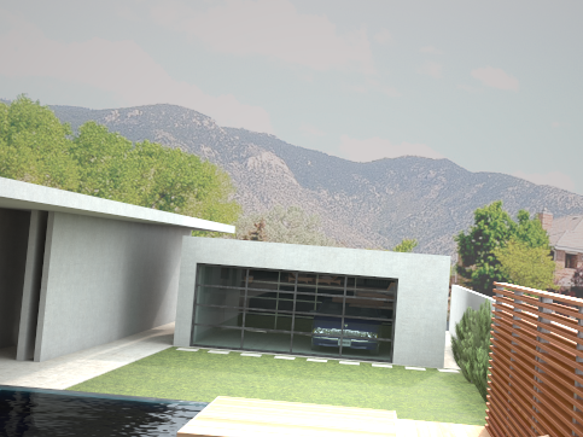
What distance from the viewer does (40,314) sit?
21430 mm

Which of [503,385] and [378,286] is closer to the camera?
[503,385]

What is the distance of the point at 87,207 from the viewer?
1833 cm

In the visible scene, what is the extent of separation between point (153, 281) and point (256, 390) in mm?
12468

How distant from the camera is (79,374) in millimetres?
19847

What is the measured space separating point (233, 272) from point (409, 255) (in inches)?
177

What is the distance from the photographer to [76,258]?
76.5 feet

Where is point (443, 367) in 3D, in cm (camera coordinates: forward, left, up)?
(2665, -378, -369)

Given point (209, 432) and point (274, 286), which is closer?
point (209, 432)

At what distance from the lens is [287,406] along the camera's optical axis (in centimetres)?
1182

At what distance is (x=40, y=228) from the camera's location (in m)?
21.8

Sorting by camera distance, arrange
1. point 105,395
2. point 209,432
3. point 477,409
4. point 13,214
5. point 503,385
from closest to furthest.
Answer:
1. point 209,432
2. point 503,385
3. point 105,395
4. point 477,409
5. point 13,214

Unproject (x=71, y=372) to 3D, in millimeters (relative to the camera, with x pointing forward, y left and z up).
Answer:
(20132, 4067, -2842)

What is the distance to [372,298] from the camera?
2697 centimetres

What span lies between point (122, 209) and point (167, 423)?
9.65m

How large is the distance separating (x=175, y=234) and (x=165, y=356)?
10131 mm

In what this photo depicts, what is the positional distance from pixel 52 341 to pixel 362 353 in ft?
27.2

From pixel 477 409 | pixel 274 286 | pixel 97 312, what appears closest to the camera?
pixel 477 409

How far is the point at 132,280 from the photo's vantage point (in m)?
28.8

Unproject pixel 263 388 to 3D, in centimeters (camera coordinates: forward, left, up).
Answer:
(2006, 51, -314)

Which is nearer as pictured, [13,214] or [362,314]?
[13,214]

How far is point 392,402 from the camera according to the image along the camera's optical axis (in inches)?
762

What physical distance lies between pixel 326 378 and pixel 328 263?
197 inches
